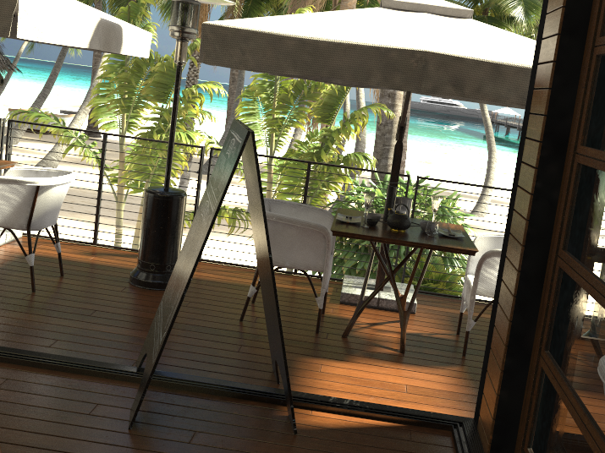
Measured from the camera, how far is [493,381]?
3.56m

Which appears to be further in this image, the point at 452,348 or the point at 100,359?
the point at 452,348

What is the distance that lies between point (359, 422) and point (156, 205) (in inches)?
95.9

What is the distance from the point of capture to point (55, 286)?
534 cm

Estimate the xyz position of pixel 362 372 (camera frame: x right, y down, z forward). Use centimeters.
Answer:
(35, 86, 446)

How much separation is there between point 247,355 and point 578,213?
2224mm

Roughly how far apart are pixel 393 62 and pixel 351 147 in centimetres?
5008

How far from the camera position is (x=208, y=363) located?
431 cm

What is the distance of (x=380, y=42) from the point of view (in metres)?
3.87

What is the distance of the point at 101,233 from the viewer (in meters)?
15.7

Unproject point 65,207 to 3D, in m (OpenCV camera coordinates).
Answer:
(-5.65, -0.47, 18.17)

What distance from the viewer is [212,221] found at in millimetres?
3311

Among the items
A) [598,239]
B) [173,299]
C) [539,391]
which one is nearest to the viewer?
[598,239]

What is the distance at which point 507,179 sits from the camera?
146 ft

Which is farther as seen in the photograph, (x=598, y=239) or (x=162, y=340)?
(x=162, y=340)

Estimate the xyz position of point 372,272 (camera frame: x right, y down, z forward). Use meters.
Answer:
(1.01, 0.66, 10.81)

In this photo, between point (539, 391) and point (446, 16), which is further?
point (446, 16)

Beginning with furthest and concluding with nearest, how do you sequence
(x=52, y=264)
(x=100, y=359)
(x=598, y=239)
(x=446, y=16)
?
(x=52, y=264), (x=446, y=16), (x=100, y=359), (x=598, y=239)

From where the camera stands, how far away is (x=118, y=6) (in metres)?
33.5

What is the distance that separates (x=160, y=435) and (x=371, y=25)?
2444mm

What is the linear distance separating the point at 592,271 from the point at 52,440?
2.31m

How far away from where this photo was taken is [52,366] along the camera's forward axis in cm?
397

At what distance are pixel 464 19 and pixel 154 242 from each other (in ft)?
8.81
